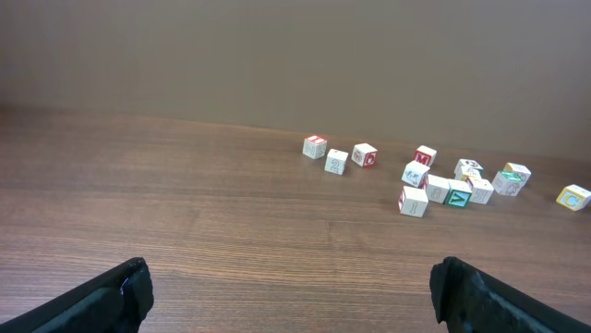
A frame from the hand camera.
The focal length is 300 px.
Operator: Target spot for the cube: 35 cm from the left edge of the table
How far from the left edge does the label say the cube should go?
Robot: The label says it should go 35 cm from the left edge.
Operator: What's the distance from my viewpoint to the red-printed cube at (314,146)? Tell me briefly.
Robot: The estimated depth of the red-printed cube at (314,146) from the camera is 52.3 cm.
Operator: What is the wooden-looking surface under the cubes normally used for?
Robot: It looks like a tabletop, which is normally used for putting things on.
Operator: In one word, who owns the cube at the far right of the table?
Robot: Unknown
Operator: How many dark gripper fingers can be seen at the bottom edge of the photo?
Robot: There are two dark gripper fingers.
